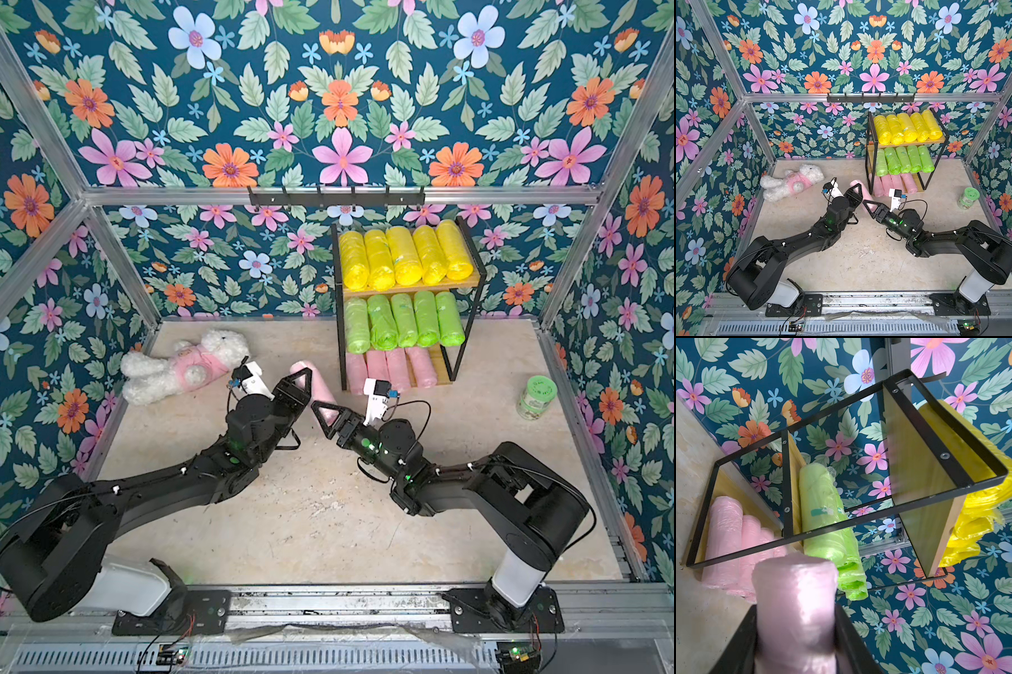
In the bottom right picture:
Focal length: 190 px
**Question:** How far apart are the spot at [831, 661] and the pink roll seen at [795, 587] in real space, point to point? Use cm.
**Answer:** 3.5 cm

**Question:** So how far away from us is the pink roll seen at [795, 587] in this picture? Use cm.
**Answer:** 7.1 cm

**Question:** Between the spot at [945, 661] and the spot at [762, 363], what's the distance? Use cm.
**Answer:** 87.3 cm

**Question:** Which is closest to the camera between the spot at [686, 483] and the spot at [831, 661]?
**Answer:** the spot at [831, 661]

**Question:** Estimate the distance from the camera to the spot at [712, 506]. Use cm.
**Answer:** 27.6 cm

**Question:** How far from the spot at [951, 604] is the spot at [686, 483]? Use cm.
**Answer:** 82.7 cm

